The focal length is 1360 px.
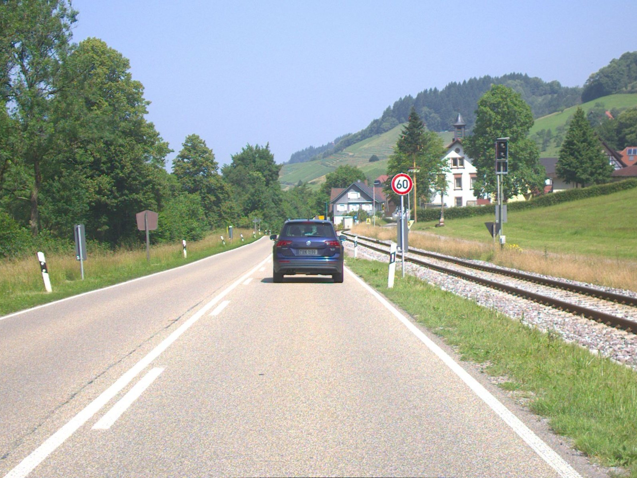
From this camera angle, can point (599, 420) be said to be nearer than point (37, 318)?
Yes

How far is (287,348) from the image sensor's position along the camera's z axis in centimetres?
1714

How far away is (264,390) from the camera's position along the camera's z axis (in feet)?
41.8

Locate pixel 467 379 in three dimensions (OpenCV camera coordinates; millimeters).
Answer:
(1499, 1410, 13734)

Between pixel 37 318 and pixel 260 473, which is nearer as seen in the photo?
pixel 260 473

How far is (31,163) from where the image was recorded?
78.8m

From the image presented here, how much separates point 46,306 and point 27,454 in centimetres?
1808

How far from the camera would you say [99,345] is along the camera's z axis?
58.2 feet

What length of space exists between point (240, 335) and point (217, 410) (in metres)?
8.06

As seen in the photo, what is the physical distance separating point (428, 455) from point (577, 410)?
7.42 ft

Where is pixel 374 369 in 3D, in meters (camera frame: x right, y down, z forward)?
(0.60, 1.40, 14.80)

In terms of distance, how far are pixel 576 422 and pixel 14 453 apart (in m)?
4.17

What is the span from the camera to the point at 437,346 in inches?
690

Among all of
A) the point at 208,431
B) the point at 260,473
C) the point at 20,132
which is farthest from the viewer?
the point at 20,132

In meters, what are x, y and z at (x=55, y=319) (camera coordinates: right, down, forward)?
(-4.58, 1.39, 23.76)

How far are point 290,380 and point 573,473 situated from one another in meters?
5.28

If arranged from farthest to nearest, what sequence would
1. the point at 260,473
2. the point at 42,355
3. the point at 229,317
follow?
1. the point at 229,317
2. the point at 42,355
3. the point at 260,473

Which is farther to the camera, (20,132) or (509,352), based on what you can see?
(20,132)

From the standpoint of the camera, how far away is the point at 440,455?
9.26 metres

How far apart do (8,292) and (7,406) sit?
16.9 m

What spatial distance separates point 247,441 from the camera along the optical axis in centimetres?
981

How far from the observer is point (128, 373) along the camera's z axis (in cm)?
1419

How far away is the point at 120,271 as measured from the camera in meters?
43.7
